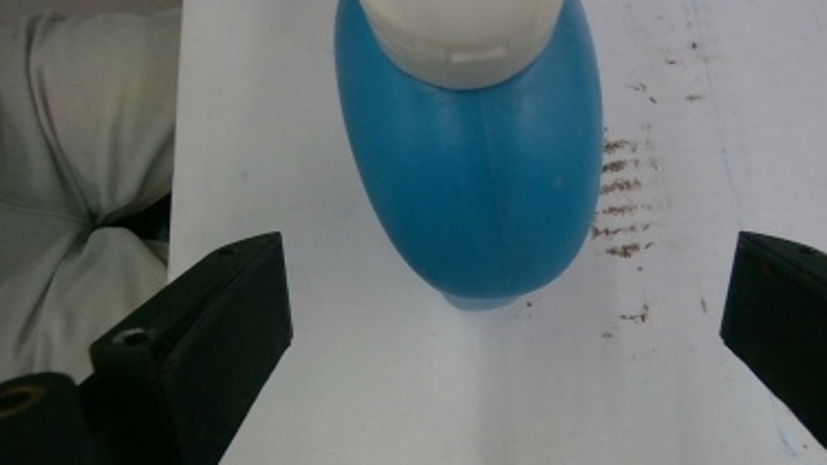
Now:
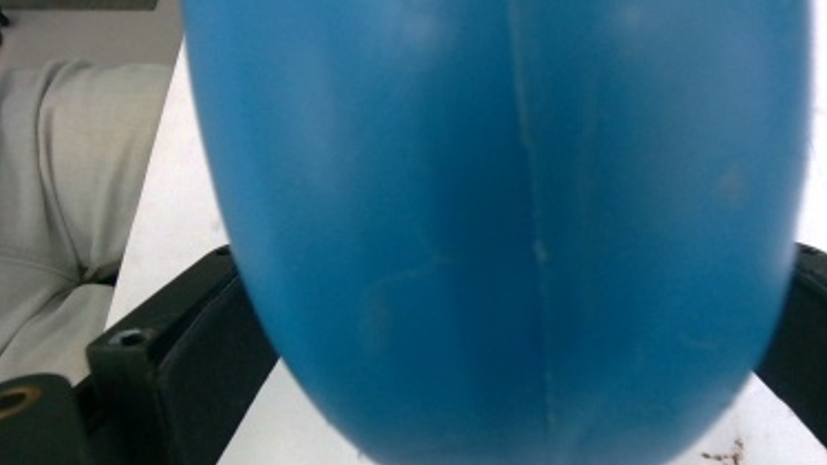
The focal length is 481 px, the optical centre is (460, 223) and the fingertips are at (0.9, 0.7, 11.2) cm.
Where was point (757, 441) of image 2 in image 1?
[657, 305]
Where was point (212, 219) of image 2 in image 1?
[241, 168]
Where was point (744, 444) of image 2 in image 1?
[649, 307]
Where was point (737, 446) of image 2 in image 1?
[644, 309]
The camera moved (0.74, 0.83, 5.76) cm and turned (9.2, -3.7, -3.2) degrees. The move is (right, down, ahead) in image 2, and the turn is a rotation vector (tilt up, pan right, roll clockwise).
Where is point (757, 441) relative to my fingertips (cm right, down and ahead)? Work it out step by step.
Same point in image 1: (657, 305)
Lens distortion: small
With the camera's turn undone = (657, 305) rotated by (-9.2, 3.7, 3.2) degrees = (697, 404)
Shift in x = 697 - 757 = -60 px
Pixels from centre = 697 - 460 = 237 px
Depth = (focal length * move right - pixels from centre * move ahead) / shift = (481 * 0.74 - 237 * 5.76) / (-60) = (355.94 - 1365.12) / (-60) = -1009.18 / (-60) = 16.8 cm
Right of the camera ≈ 10.5 cm
Down from the camera ≈ 7.7 cm
From the fingertips = (right, down, depth) - fingertips = (10.5, 7.7, 16.8) - (0.9, 0.7, 11.2) = (9.6, 7.0, 5.6) cm
Between the fingers? no
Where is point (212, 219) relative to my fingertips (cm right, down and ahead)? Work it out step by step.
Same point in image 1: (241, 168)
Lens distortion: small
With the camera's turn undone = (241, 168) rotated by (-9.2, 3.7, 3.2) degrees = (280, 235)
Shift in x = 280 - 212 = 68 px
Pixels from centre = 280 - 460 = -180 px
Depth = (focal length * move right - pixels from centre * move ahead) / shift = (481 * 0.74 - (-180) * 5.76) / 68 = (355.94 - (-1036.8)) / 68 = 1392.74 / 68 = 20.5 cm
Right of the camera = (x - centre x) * depth / focal length = (212 - 460) * 20.5 / 481 = -10.6 cm
Down from the camera = (y - centre y) * depth / focal length = (219 - 223) * 20.5 / 481 = -0.2 cm
From the fingertips = (right, down, depth) - fingertips = (-10.6, -0.2, 20.5) - (0.9, 0.7, 11.2) = (-11.5, -0.9, 9.3) cm
Between the fingers? no
